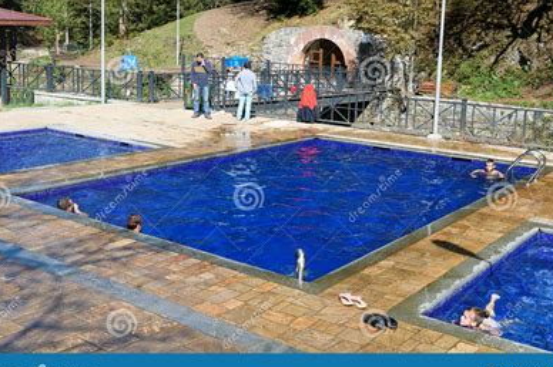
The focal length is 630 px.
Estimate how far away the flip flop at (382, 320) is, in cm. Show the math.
Endpoints: (361, 318), (398, 325)
Actual size ≈ 38.0 cm
Size in the image = √((398 − 361)² + (325 − 318)²) = 38 px
Distance = focal length × actual size / size in the image = 630 × 38.0 / 38 = 630.0 cm
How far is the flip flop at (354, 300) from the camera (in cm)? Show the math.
Endpoints: (338, 297), (367, 303)
Actual size ≈ 33.2 cm
Size in the image = √((367 − 338)² + (303 − 297)²) = 30 px
Distance = focal length × actual size / size in the image = 630 × 33.2 / 30 = 697.2 cm
